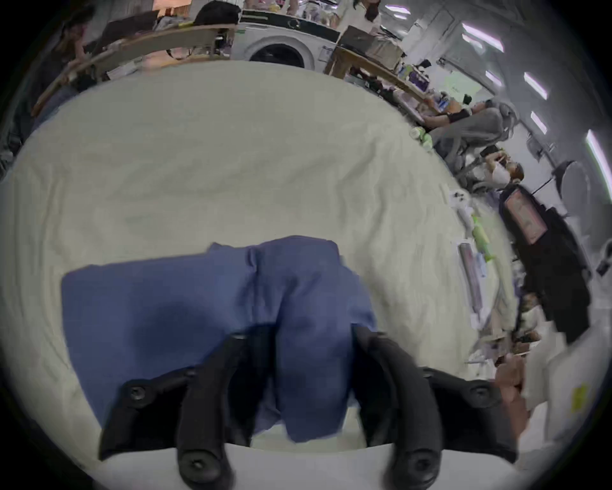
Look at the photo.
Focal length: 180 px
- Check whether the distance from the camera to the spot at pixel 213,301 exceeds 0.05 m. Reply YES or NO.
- YES
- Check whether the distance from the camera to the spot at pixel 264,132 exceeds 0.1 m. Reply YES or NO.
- YES
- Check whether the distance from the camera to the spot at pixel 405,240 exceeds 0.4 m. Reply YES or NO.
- NO
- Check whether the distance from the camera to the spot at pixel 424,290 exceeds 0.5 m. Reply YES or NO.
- NO
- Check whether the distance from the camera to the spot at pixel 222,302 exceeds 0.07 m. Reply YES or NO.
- YES
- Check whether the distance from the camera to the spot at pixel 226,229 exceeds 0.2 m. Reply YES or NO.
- NO
